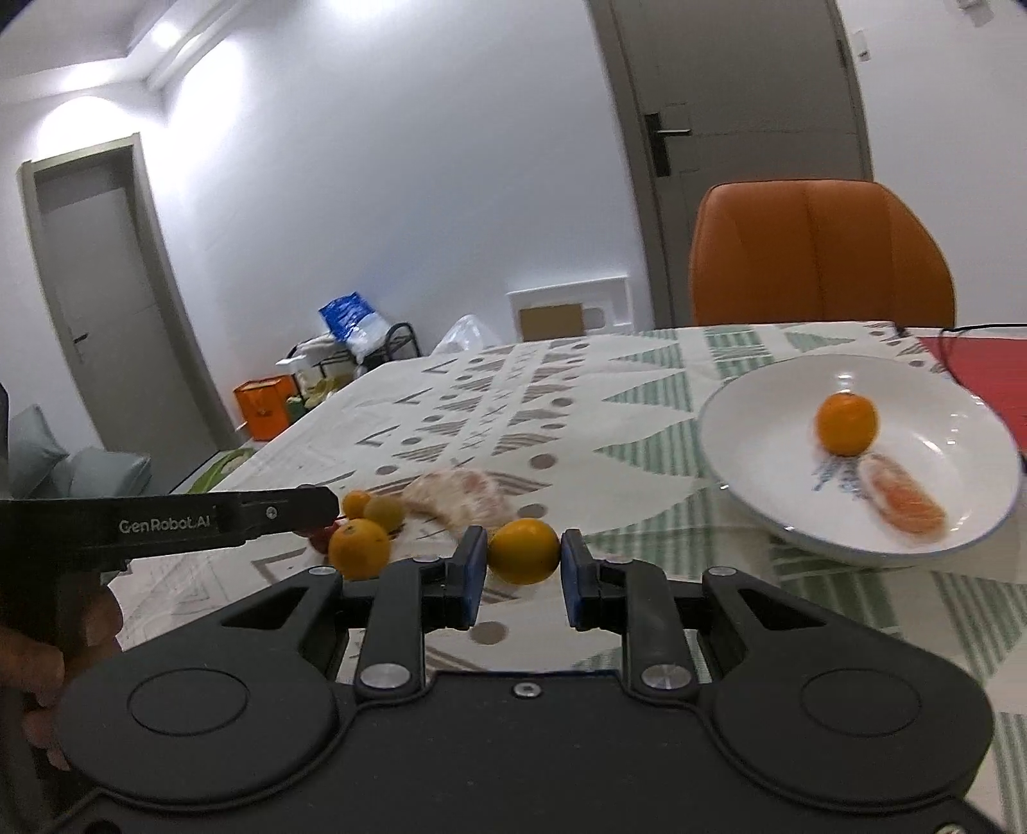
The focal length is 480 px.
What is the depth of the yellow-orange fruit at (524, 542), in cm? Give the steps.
Actual span ≈ 1.8 cm
Endpoints: (524, 518), (524, 585)
Span in pixels = 585 - 518 = 67 px
Depth = focal length × actual span / span in pixels = 480 × 1.8 / 67 = 12.9 cm
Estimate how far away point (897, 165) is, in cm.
97.8
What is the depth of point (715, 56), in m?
1.159
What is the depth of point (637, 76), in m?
1.281
